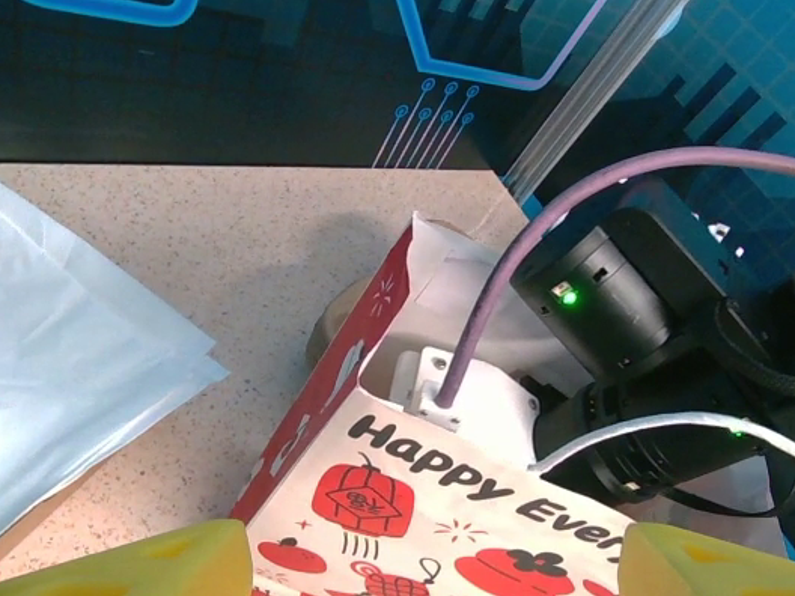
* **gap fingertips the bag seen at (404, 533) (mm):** 177
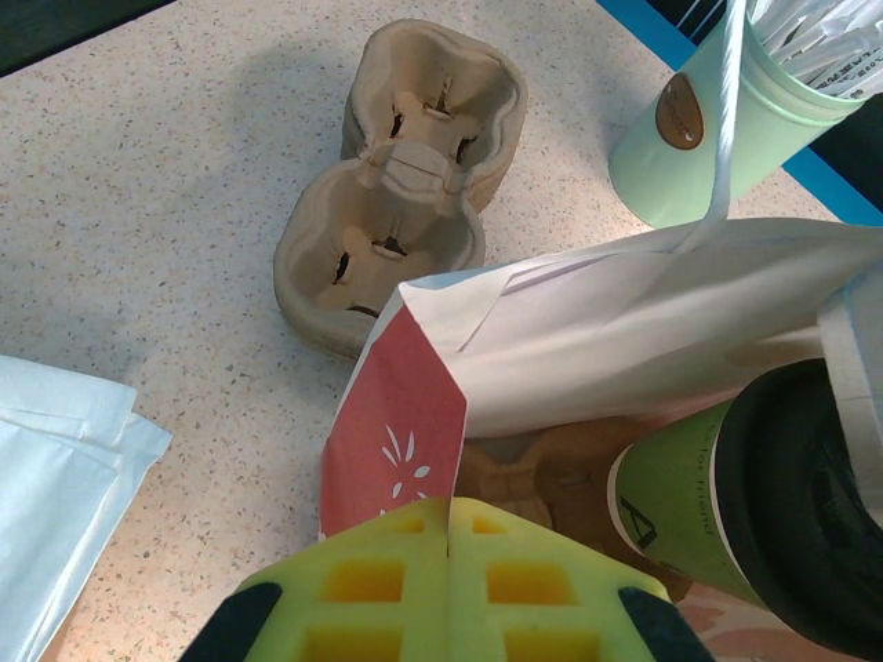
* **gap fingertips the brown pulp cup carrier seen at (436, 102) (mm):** 327
